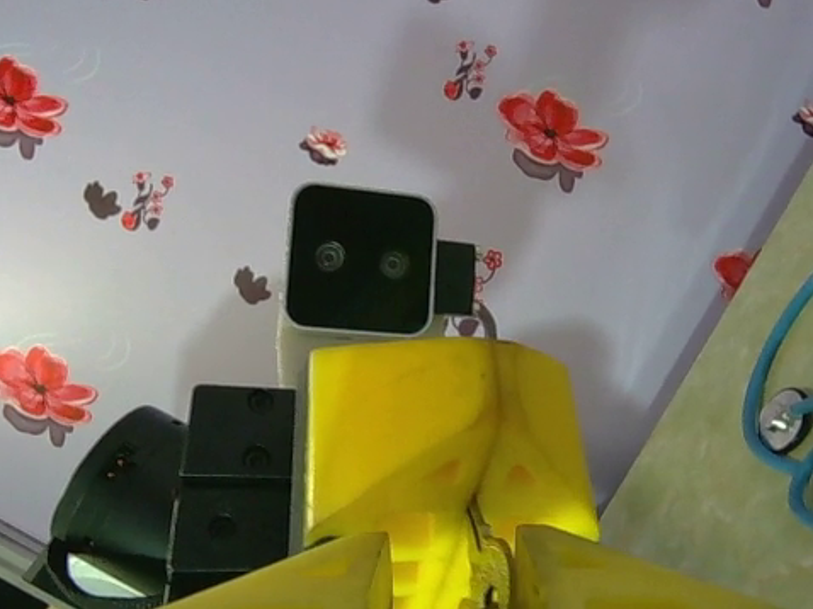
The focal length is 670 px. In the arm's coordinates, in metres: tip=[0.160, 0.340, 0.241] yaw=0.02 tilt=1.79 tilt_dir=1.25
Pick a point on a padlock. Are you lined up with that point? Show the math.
Padlock: at (492, 572)
Going straight down, the gripper lands at: (452, 559)
Offset right in the picture ≈ 0.000 m
Offset up in the picture ≈ 0.004 m
Picture right, in the arm's axes = (cos(yaw), sin(yaw)) = (cos(0.02), sin(0.02)) = (1.000, 0.020)
Picture up, in the arm's axes = (-sin(yaw), cos(yaw)) = (-0.020, 1.000)
Move = offset right · picture right + offset up · picture up = 0.000 · (1.000, 0.020) + 0.004 · (-0.020, 1.000) = (0.000, 0.004) m
New position = tip + move = (0.160, 0.340) + (0.000, 0.004) = (0.160, 0.344) m
Distance to move = √(0.000² + 0.004²) = 0.004 m
Lined up (within 0.02 m)? 0.004 < 0.02, so yes
